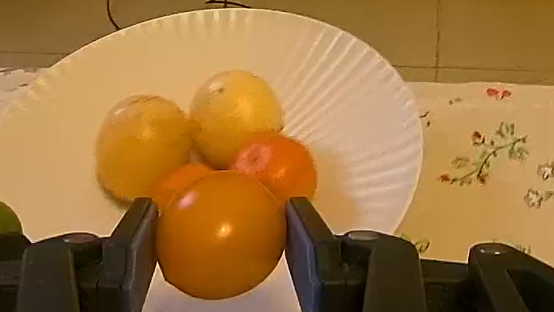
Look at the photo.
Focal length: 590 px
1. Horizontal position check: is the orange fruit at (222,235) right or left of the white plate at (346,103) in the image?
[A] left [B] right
A
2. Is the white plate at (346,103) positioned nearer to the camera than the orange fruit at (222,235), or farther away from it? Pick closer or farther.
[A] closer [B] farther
B
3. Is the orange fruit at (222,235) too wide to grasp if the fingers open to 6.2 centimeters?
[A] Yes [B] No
B
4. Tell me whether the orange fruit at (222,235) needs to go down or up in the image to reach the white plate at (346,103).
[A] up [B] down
A
